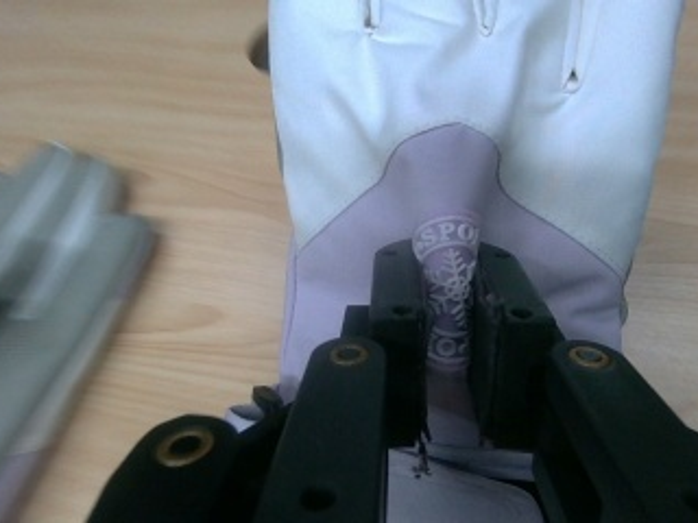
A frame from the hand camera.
the camera and the white-backed glove at x=467, y=120 more than 0.05m apart? Write 1 for yes and 0 for no. 1
the camera and the surface at x=97, y=221 more than 0.3m apart? Write 1 for yes and 0 for no. 0
the camera and the surface at x=20, y=232 more than 0.3m apart? Write 1 for yes and 0 for no. 0
the camera and the surface at x=182, y=334 more than 0.3m apart? Write 1 for yes and 0 for no. 0
